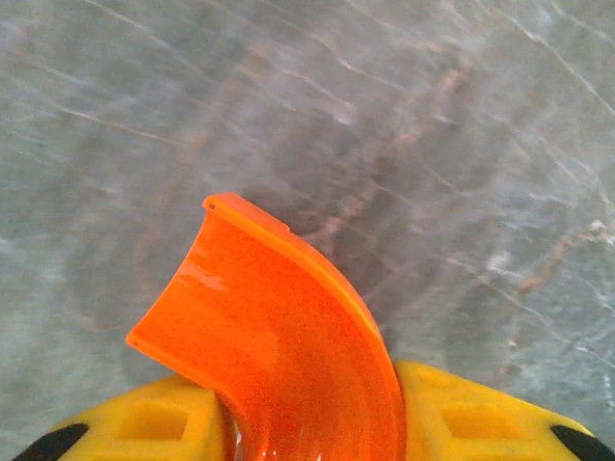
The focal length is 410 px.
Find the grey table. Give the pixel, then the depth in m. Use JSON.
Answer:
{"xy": [479, 139], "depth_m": 0.092}

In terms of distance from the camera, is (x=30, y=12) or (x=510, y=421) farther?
(x=30, y=12)

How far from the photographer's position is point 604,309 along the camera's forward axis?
9.5 centimetres

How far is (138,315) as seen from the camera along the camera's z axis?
0.103 m

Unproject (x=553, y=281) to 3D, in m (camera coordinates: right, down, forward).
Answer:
(0.059, 0.012, 0.095)

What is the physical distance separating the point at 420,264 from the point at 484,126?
3.5cm

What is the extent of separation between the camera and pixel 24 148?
9.8 cm

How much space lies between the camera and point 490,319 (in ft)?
0.320

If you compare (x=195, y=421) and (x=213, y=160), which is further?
(x=213, y=160)

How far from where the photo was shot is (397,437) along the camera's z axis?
0.253 ft

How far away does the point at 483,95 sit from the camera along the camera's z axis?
9.0cm

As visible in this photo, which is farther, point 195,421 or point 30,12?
point 30,12

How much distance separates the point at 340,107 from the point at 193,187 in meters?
0.039

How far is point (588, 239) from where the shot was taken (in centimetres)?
9.3

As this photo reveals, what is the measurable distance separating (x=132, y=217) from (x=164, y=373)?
0.041m

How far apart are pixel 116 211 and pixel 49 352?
1.67 inches

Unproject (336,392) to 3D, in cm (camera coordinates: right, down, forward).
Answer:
(0.6, 3.2, 7.9)

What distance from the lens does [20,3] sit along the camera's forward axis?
0.307ft
